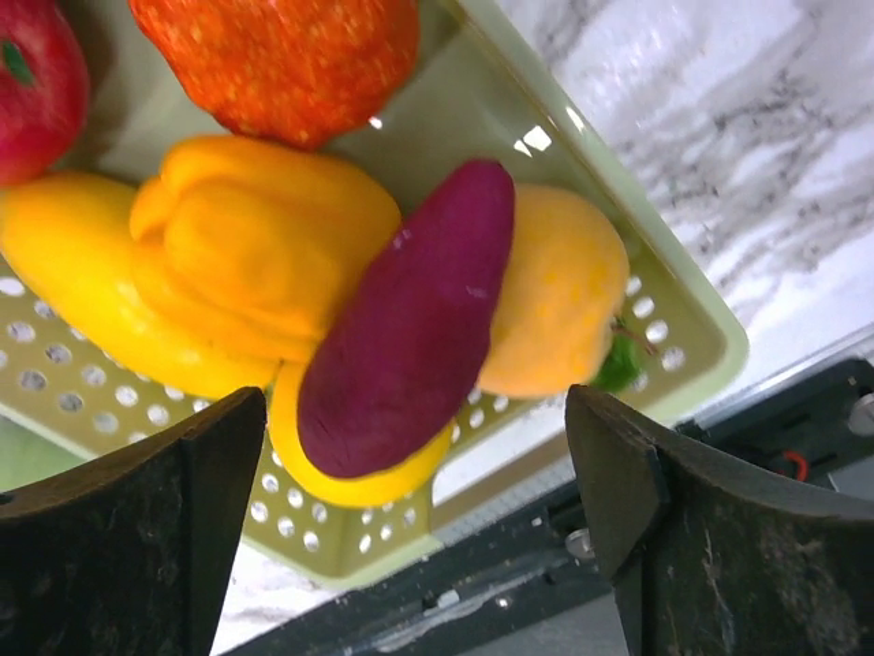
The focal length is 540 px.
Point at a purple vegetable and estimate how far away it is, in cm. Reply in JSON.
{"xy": [410, 328], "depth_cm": 13.7}
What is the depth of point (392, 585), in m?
0.402
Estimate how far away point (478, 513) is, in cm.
21.7
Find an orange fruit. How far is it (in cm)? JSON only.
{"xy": [286, 56], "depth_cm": 14.4}
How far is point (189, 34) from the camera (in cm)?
13.8
